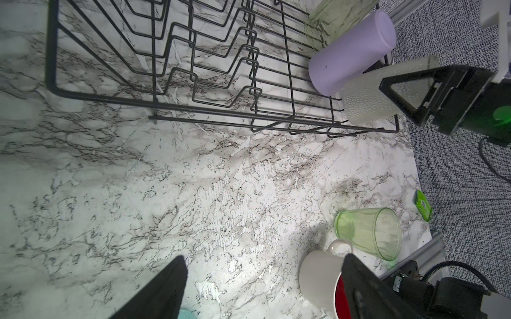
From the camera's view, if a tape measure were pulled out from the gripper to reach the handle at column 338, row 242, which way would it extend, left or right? right
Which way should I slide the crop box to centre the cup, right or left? right
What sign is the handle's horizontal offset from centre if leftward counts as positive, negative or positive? negative
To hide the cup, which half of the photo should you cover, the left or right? right
